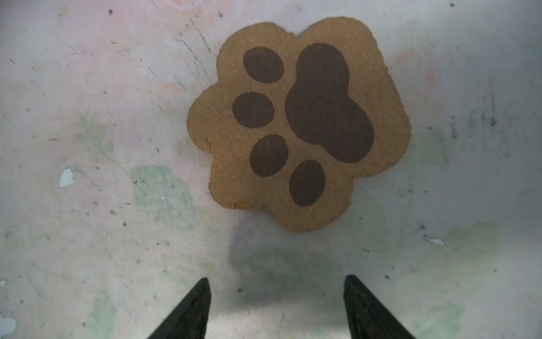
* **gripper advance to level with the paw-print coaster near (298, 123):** 0.05m
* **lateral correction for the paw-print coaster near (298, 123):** right
